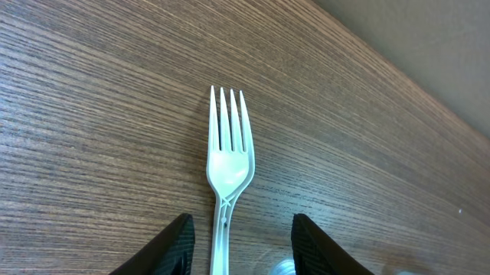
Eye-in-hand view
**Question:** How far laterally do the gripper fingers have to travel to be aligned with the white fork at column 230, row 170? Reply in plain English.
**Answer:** 0.7cm left or so.

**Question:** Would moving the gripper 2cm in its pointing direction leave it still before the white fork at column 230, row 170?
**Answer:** Yep.

